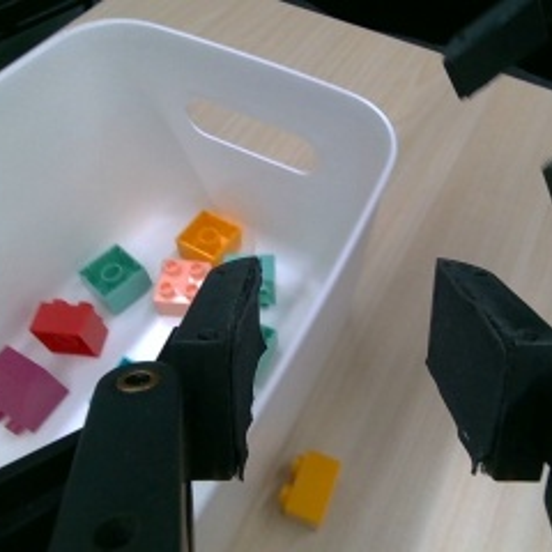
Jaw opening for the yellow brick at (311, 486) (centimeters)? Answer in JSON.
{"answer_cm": 2.4}
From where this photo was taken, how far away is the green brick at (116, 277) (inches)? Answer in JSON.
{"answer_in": 12.5}
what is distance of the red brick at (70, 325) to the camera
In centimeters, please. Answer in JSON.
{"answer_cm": 28.2}
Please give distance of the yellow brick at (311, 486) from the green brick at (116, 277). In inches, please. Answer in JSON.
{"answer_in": 6.9}
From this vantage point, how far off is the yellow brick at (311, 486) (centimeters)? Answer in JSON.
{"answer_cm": 24.6}
